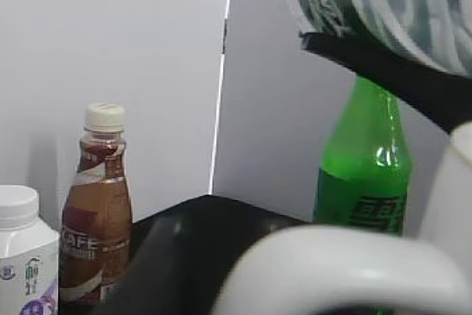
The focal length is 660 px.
depth from camera for the green bottle at (361, 171)
Use a full sentence. -> The z-distance from the camera to the green bottle at (361, 171) is 445 millimetres.
What width must the gripper clear to close on the brown drink bottle at (96, 204)? Use a full sentence. -> A gripper closing on the brown drink bottle at (96, 204) needs an opening of about 53 millimetres.
how long the brown drink bottle at (96, 204) is? Use a full sentence. -> The physical length of the brown drink bottle at (96, 204) comes to roughly 159 millimetres.
depth of the brown drink bottle at (96, 204)
Use a full sentence. -> The scene depth at the brown drink bottle at (96, 204) is 530 millimetres.
Pick the farther one: the white carton at (3, 287) or the handle at (342, 287). Use a full sentence. -> Of the white carton at (3, 287) and the handle at (342, 287), the one farther from the camera is the white carton.
